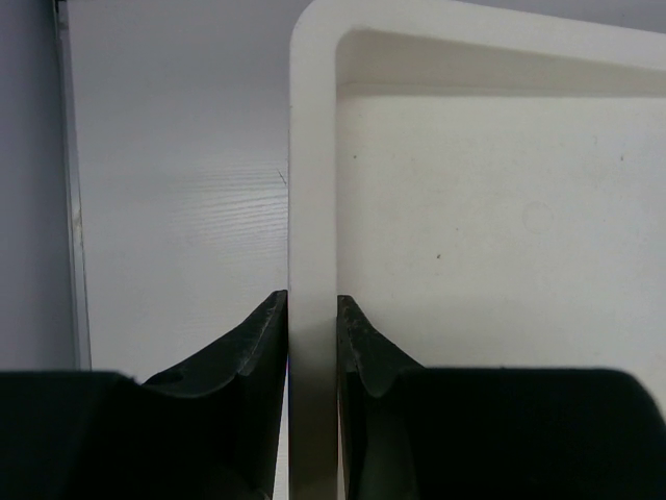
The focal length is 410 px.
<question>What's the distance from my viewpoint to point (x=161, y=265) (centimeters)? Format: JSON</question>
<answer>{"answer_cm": 38.9}</answer>
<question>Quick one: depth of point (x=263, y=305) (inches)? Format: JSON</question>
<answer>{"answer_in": 5.1}</answer>
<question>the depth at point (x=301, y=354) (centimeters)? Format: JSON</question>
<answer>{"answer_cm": 11.3}</answer>
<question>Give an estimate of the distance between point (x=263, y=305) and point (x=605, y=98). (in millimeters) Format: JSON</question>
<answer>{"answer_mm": 157}</answer>
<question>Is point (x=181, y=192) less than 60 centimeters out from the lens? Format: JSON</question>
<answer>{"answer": true}</answer>
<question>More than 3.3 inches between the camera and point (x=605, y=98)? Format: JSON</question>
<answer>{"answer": true}</answer>
